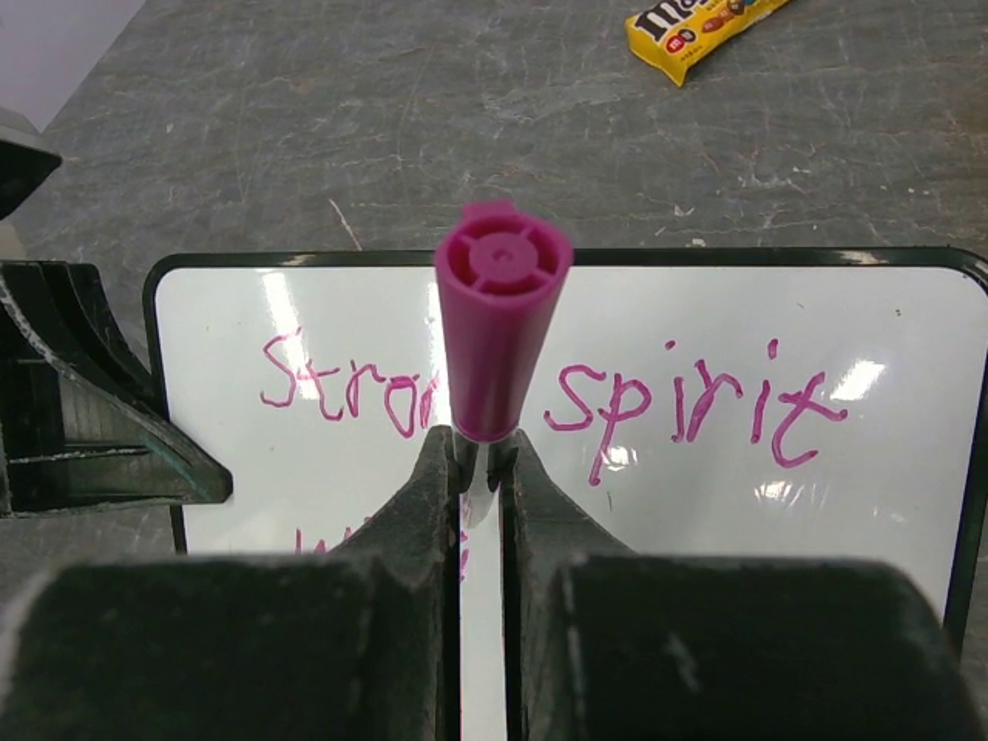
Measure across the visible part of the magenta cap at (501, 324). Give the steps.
Actual size ≈ 1.2 cm
Edge pixels: (440, 303), (544, 339)
Size in pixels = √((544 - 440)² + (339 - 303)²) = 110 px
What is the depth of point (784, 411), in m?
0.184
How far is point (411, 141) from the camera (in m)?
0.440
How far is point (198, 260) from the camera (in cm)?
23.7
